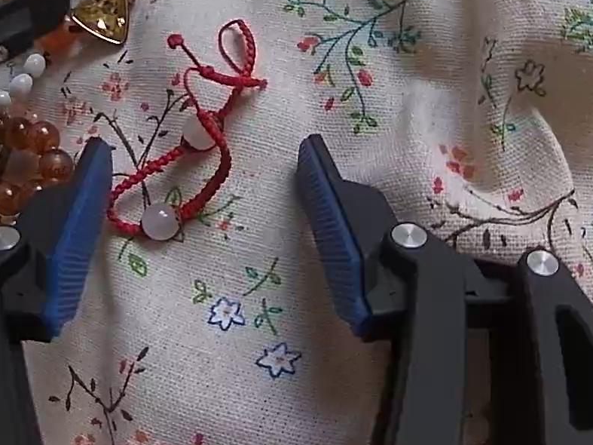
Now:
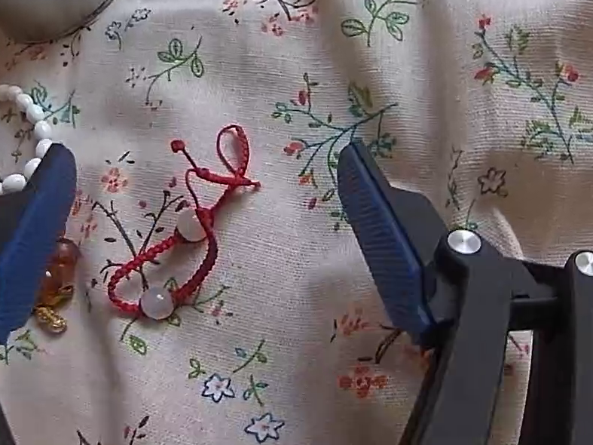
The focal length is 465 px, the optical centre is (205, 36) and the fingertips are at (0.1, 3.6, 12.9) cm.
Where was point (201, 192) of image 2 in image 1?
[204, 94]
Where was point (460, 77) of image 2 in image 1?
out of view
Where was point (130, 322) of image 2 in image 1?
[129, 239]
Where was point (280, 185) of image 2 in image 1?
[294, 84]
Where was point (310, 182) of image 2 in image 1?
[326, 81]
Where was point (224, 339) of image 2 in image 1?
[233, 256]
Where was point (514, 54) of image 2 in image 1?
out of view
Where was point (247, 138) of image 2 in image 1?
[253, 35]
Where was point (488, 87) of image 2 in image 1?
out of view
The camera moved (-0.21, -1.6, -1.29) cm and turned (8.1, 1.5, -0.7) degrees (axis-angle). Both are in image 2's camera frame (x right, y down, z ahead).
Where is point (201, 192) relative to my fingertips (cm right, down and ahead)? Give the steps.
Same point in image 1: (204, 94)
Lens distortion: too large to triangulate
Depth by eye ≈ 14.7 cm
Right of the camera ≈ -0.1 cm
Down from the camera ≈ 5.1 cm
From the fingertips = (right, down, depth) - fingertips = (-0.1, 5.1, 14.7) - (0.1, 3.6, 12.9) = (-0.2, 1.5, 1.8) cm
Would closing now pinch that exact spot? no
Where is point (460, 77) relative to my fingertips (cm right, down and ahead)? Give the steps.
Same point in image 1: out of view, so can't triangulate
Depth by eye ≈ 12.5 cm
Right of the camera ≈ 7.7 cm
Down from the camera ≈ 1.2 cm
From the fingertips = (right, down, depth) - fingertips = (7.7, 1.2, 12.5) - (0.1, 3.6, 12.9) = (7.6, -2.4, -0.4) cm
Would closing now pinch that exact spot? no
